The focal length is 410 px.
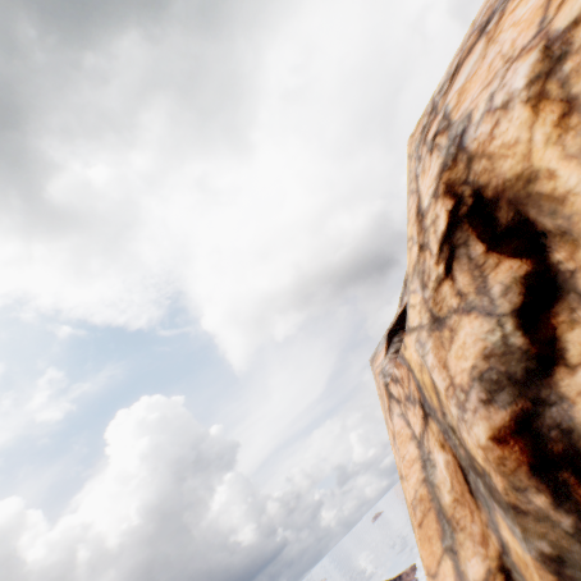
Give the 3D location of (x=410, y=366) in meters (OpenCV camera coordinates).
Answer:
(1.70, 1.06, 5.53)

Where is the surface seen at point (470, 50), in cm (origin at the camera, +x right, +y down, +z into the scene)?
(244, -315, 555)

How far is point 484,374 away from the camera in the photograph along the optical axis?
12.8ft

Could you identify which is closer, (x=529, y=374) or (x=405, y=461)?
(x=529, y=374)

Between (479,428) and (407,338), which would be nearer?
(479,428)

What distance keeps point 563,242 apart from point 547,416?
1523 millimetres

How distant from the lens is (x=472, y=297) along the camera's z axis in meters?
4.28

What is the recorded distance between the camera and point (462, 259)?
455 centimetres

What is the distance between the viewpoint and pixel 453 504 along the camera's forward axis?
15.5ft

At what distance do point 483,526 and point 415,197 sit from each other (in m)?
4.42

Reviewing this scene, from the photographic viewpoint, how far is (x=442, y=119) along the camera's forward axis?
5.65 metres

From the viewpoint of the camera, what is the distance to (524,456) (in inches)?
133

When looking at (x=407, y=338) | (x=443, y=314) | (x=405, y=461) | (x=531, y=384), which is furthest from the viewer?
(x=405, y=461)

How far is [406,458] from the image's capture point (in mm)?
5887

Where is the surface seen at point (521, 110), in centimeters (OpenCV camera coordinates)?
(231, -174, 407)

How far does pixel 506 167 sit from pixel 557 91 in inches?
30.1

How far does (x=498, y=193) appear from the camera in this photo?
4.37m

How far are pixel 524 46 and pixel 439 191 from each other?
162cm

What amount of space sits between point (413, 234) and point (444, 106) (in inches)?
70.0

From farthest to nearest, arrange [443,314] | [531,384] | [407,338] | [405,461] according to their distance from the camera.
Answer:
[405,461]
[407,338]
[443,314]
[531,384]

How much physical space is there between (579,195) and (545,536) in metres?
2.87

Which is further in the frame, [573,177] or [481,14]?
[481,14]

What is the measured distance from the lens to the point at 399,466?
6.89 meters
